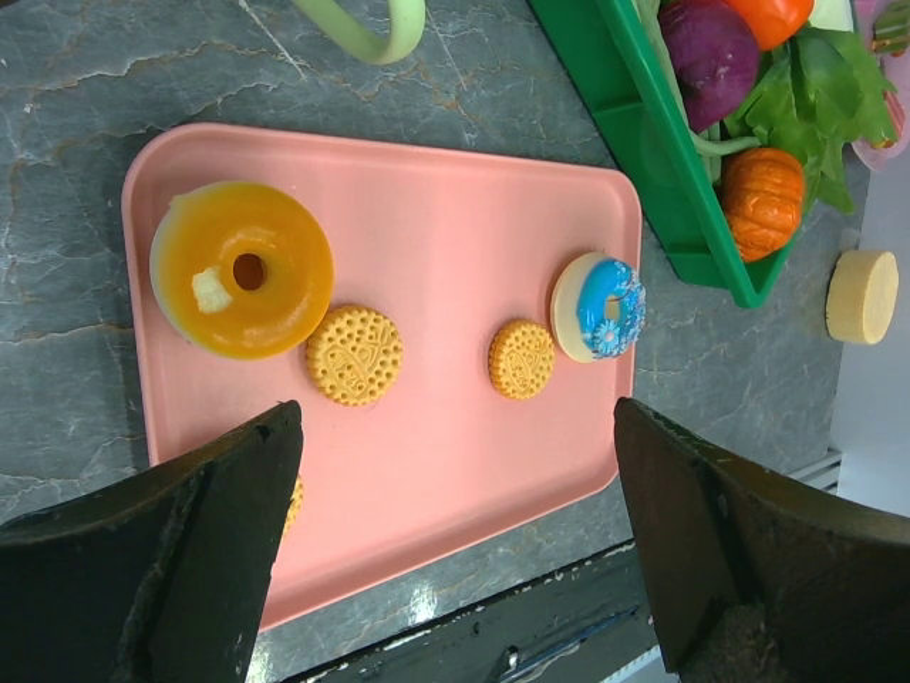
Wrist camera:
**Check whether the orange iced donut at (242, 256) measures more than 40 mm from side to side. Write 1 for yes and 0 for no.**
1

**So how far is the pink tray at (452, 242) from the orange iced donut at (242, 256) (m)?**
0.120

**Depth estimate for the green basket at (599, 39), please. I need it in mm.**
296

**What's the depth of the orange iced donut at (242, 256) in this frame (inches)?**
8.3

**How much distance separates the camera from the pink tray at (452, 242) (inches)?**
11.8

